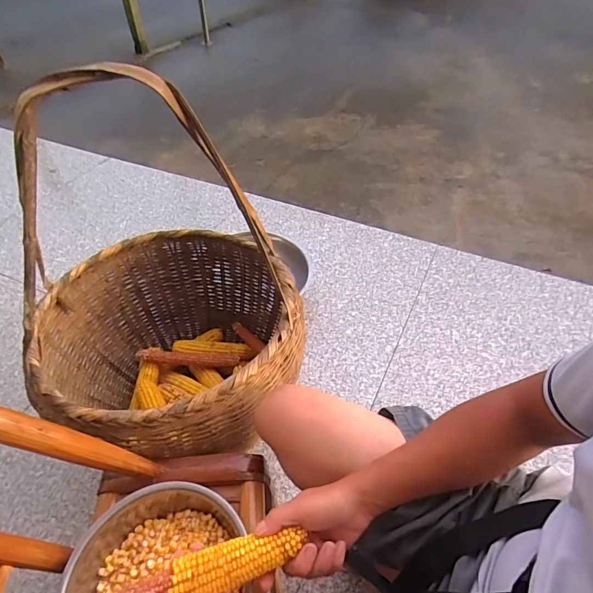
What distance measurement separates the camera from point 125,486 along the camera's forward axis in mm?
633

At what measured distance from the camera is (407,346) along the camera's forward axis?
1174 mm

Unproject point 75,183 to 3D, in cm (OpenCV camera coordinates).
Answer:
(-100.5, -51.4, 188.5)

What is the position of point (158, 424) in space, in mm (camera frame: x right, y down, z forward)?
(-213, 198, 630)

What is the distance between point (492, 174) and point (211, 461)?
1956 mm

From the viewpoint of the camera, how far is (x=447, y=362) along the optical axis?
1.12 metres

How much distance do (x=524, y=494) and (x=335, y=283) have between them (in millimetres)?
963

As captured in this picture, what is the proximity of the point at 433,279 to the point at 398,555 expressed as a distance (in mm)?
1017

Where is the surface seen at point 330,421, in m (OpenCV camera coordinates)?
(0.047, 0.172, 0.556)

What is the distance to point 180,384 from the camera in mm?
1006

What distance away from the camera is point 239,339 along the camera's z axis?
3.697ft

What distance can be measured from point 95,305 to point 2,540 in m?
0.61

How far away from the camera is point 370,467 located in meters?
0.48

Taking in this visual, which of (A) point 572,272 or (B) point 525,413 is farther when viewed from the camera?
(A) point 572,272

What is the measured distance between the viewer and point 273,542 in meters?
0.45

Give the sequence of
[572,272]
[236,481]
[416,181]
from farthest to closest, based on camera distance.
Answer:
[416,181], [572,272], [236,481]

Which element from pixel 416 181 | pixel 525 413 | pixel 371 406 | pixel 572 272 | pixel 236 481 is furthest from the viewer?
pixel 416 181

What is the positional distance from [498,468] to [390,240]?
45.45 inches

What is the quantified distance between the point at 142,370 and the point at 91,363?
4.69 inches

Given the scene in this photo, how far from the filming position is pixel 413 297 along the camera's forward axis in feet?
4.28

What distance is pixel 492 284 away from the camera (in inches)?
51.76

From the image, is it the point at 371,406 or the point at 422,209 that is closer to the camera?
the point at 371,406

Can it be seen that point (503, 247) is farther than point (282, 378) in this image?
Yes
